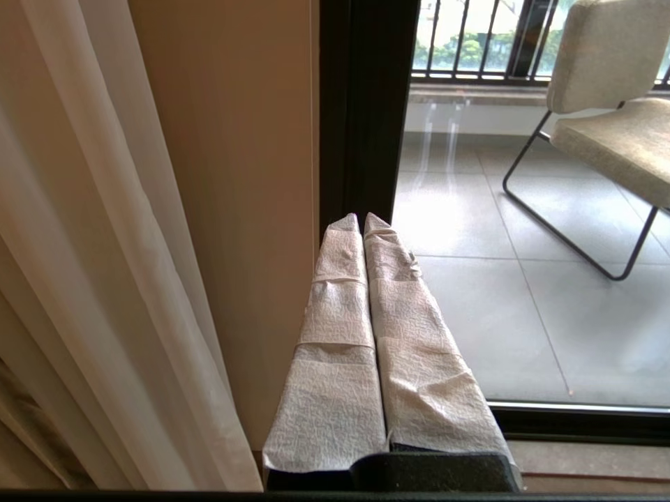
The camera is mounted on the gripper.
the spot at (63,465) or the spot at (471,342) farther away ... the spot at (471,342)
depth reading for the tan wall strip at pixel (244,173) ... 539 mm
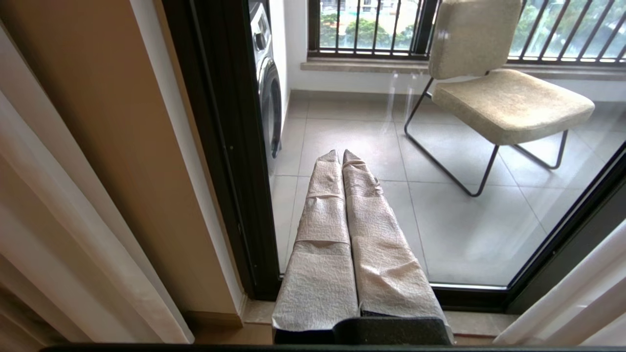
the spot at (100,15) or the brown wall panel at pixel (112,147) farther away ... the brown wall panel at pixel (112,147)
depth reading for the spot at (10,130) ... 427 mm
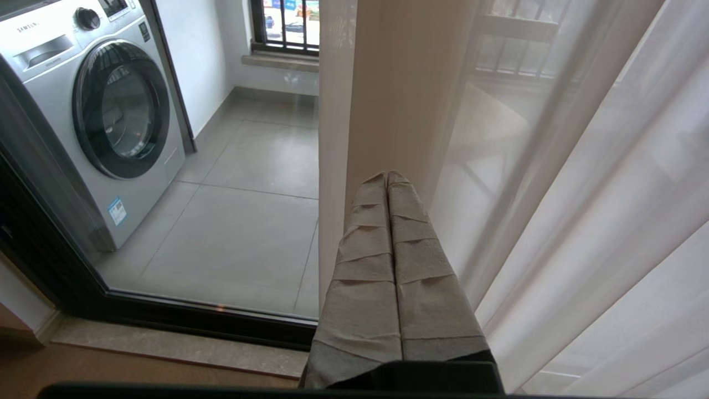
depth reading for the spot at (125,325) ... 1125 mm
